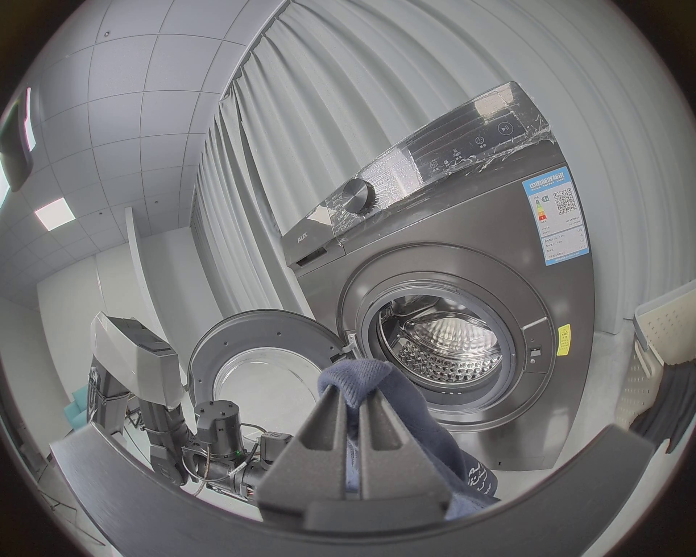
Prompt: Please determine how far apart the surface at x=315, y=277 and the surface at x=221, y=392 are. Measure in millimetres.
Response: 364 millimetres

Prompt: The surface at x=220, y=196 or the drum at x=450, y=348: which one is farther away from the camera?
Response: The surface at x=220, y=196

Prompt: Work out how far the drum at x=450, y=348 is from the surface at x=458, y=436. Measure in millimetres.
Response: 287 millimetres

